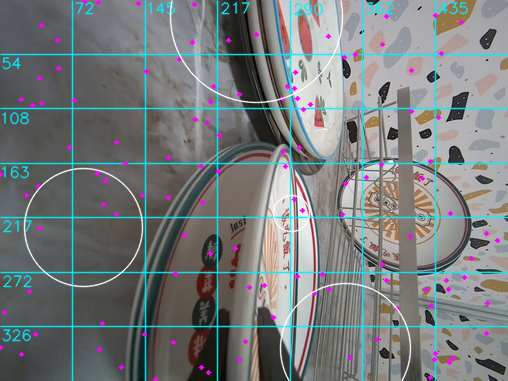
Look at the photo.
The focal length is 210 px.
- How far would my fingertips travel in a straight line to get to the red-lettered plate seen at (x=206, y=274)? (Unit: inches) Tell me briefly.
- Straight-line range from the fingertips to the red-lettered plate seen at (x=206, y=274): 1.5in.
